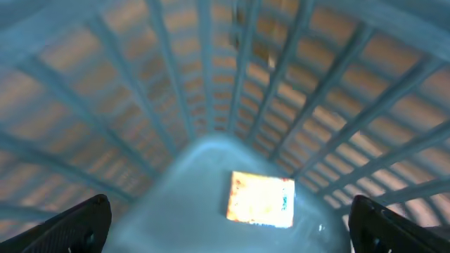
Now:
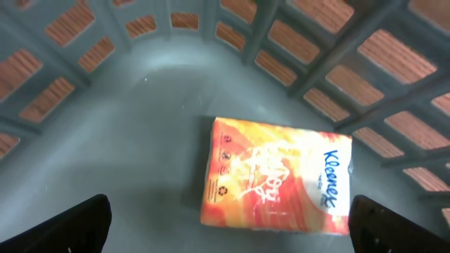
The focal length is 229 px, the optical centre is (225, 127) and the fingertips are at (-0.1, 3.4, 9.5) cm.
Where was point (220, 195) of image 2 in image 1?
[235, 205]
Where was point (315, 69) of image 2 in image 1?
[275, 151]
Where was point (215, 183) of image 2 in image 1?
[233, 200]
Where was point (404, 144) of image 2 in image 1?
[317, 185]
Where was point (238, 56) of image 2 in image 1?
[242, 143]
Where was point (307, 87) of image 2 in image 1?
[274, 158]
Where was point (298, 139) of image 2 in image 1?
[269, 181]
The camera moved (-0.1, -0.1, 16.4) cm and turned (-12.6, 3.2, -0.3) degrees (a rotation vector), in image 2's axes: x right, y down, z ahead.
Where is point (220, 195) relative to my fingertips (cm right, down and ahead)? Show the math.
Match in image 1: (235, 205)
Lens distortion: small
Without the rotation = (235, 205) rotated by (12.6, -3.2, 0.3) degrees = (222, 152)
Shift in y = 152 − 195 = -43 px
Pixels from centre = 152 − 127 = 25 px
Depth = (focal length × move down − pixels from centre × move ahead) / shift = (229 × (-0.1) − 25 × 16.4) / (-43) = (-22.9 − 410) / (-43) = -432.9 / (-43) = 10.1 cm
Right of the camera = (x − centre x) × depth / focal length = (220 − 225) × 10.1 / 229 = -0.2 cm
Down from the camera = (y − centre y) × depth / focal length = (195 − 127) × 10.1 / 229 = 3.0 cm
Offset = (right, down, depth) − fingertips = (-0.2, 3.0, 10.1) − (-0.1, 3.4, 9.5) = (-0.1, -0.4, 0.6) cm
Between the fingers? maybe
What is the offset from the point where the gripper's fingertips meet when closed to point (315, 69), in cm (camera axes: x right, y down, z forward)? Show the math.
Match in image 1: (275, 151)
Lens distortion: small
Without the rotation = (275, 151) rotated by (12.6, -3.2, 0.3) degrees = (262, 101)
Shift in x = 262 − 315 = -53 px
Pixels from centre = 262 − 225 = 37 px
Depth = (focal length × move right − pixels from centre × move ahead) / shift = (229 × (-0.1) − 37 × 16.4) / (-53) = (-22.9 − 606.8) / (-53) = -629.7 / (-53) = 11.9 cm
Right of the camera = (x − centre x) × depth / focal length = (315 − 225) × 11.9 / 229 = 4.7 cm
Down from the camera = (y − centre y) × depth / focal length = (69 − 127) × 11.9 / 229 = -3.0 cm
Offset = (right, down, depth) − fingertips = (4.7, -3.0, 11.9) − (-0.1, 3.4, 9.5) = (4.8, -6.4, 2.4) cm
Between the fingers? no
